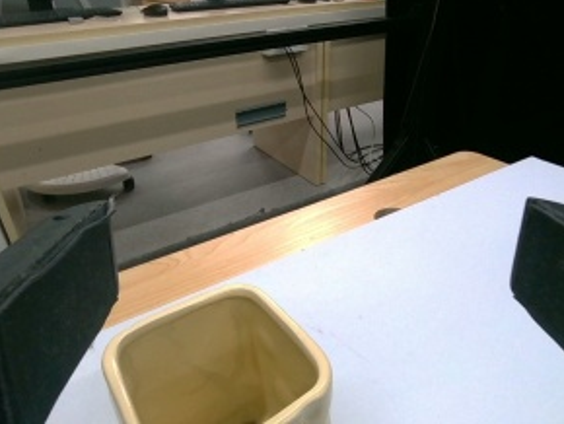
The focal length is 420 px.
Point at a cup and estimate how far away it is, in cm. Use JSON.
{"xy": [216, 364], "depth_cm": 23.2}
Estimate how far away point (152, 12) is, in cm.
135.3
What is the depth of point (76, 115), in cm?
127.1
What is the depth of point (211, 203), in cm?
179.2
